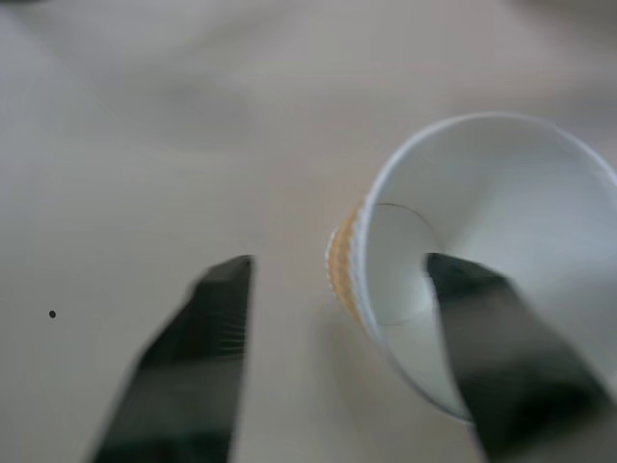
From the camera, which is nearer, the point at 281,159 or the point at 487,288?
the point at 487,288

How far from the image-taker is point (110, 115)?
0.161 meters

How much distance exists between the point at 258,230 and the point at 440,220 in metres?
0.075

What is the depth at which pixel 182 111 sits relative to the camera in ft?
0.544

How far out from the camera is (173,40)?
0.548 ft

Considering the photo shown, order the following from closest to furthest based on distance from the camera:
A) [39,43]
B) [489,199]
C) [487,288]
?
[487,288] < [489,199] < [39,43]

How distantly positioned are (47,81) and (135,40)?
0.132 feet

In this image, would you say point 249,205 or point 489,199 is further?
point 249,205

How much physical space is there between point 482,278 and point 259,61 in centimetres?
13.9

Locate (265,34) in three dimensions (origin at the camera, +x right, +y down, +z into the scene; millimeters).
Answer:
(-18, -91, 174)

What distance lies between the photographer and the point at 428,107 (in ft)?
0.612

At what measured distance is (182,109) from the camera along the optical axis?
0.544 feet

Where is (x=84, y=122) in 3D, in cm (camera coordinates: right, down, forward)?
(-9.3, -4.7, 15.9)

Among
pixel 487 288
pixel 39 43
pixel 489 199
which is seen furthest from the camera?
pixel 39 43

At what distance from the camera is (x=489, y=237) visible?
13.6 cm

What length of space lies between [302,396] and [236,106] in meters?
0.126

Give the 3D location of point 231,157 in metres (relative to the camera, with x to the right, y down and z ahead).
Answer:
(-0.032, -0.033, 0.167)

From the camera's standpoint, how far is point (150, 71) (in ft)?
0.541

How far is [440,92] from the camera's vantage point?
0.188 m

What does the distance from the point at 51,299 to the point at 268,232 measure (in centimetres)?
9.2

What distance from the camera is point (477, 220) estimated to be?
0.449 ft

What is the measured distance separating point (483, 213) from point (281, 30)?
0.398ft
